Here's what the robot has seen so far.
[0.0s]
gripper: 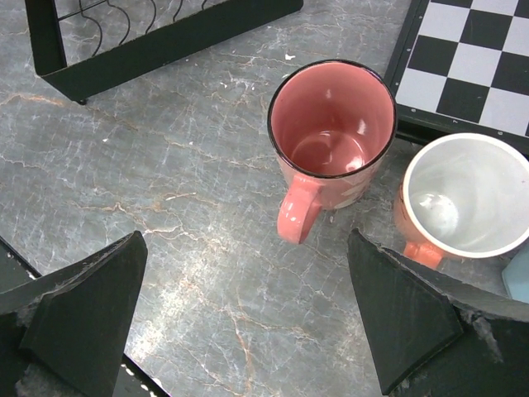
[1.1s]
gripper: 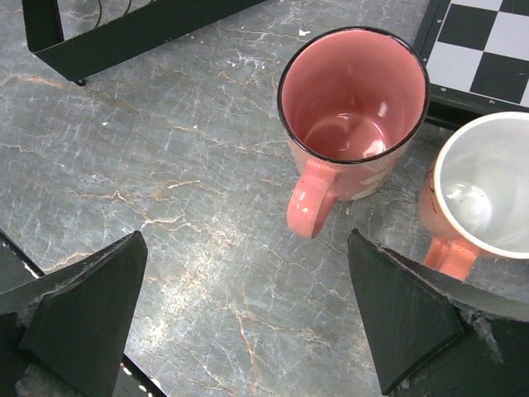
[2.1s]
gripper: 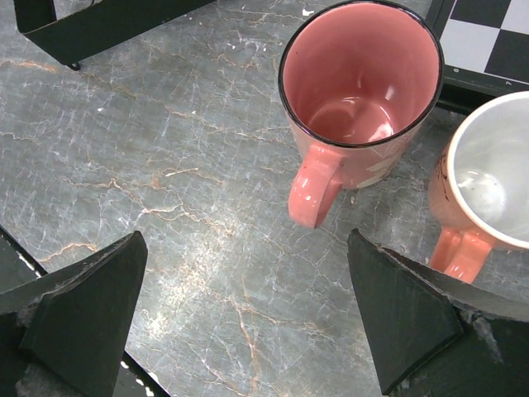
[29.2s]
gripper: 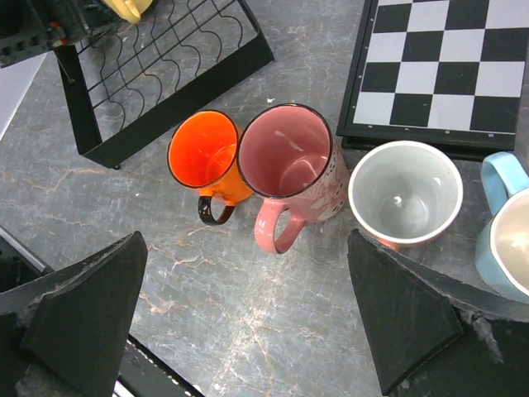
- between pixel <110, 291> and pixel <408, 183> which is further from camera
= pixel <408, 183>
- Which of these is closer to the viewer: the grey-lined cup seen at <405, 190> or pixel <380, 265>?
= pixel <380, 265>
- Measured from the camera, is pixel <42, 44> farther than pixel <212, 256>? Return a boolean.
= False
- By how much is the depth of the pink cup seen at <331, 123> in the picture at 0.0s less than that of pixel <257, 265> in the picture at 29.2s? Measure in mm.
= 79
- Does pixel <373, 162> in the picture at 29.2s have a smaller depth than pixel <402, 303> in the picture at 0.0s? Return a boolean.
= False
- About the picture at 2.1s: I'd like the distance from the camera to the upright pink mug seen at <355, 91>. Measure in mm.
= 291
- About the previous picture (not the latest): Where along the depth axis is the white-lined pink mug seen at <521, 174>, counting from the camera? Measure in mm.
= 249
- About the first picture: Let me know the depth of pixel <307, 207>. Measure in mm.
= 239
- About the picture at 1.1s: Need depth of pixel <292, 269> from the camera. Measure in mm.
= 312
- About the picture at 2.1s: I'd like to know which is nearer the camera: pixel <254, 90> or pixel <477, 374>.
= pixel <477, 374>
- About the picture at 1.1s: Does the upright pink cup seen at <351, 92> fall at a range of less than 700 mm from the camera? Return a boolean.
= True
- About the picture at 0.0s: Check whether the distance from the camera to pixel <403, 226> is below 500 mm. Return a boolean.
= True
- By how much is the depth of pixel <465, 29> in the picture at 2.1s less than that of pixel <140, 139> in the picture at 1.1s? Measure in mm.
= 97
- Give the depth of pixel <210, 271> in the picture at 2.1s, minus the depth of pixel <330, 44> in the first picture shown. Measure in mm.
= -75
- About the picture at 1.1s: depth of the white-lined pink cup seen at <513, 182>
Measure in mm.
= 254
